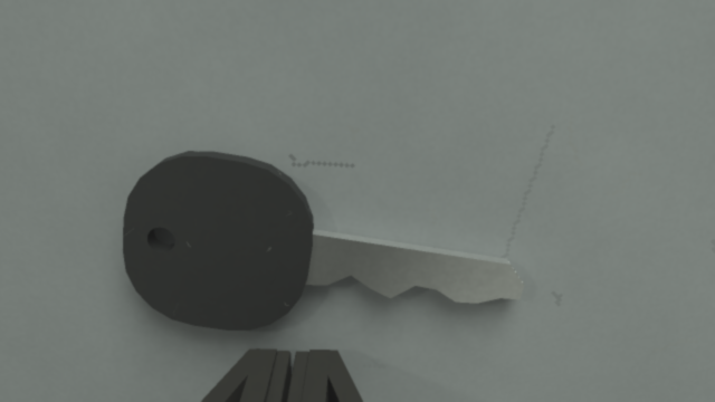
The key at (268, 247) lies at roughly 8 centimetres from the camera.
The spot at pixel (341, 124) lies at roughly 8 centimetres from the camera.
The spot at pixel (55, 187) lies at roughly 8 centimetres from the camera.
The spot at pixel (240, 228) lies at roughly 8 centimetres from the camera.
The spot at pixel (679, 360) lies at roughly 9 centimetres from the camera.
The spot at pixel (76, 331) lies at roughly 9 centimetres from the camera.
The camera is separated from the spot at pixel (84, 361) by 9 centimetres.
